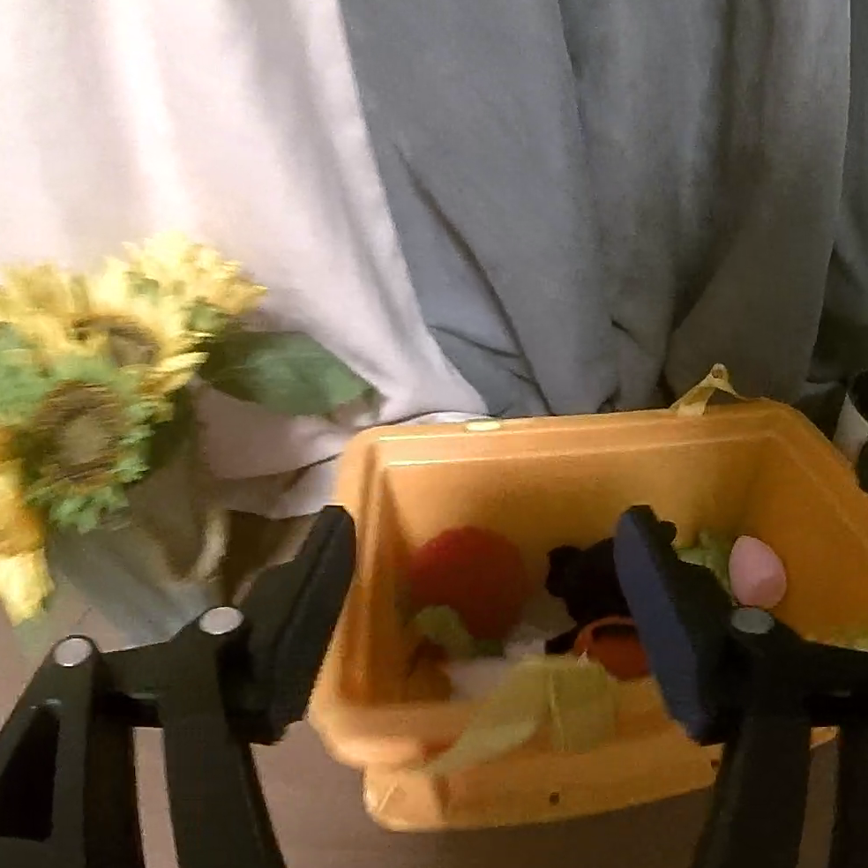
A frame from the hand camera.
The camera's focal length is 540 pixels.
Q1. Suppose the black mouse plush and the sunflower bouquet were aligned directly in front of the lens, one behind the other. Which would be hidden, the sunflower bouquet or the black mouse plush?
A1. the black mouse plush

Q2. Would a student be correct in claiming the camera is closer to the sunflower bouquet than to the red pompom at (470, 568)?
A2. yes

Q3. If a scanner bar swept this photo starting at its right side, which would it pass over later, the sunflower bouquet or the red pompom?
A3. the sunflower bouquet

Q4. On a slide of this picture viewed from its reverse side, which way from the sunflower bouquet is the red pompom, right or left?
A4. left

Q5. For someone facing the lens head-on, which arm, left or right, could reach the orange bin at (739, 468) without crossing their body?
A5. left

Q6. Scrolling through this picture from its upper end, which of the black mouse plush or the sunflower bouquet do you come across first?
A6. the sunflower bouquet

